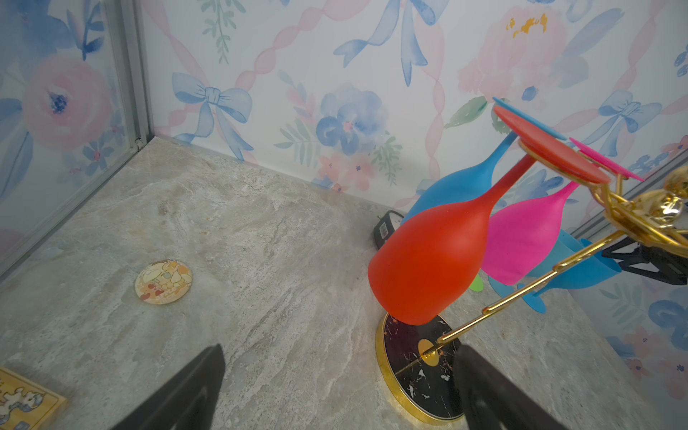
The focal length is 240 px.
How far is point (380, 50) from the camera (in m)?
0.438
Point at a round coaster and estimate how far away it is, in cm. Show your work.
Location: (163, 281)
Edge pixels: (157, 262), (169, 302)
Size in the image = √((169 − 157)² + (302 − 262)²) = 42 px
Actual size ≈ 5.3 cm
Distance from the camera = focal length × actual size / size in the image = 240 × 5.3 / 42 = 30.3 cm
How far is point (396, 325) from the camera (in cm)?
37.0
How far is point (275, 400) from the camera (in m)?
0.267
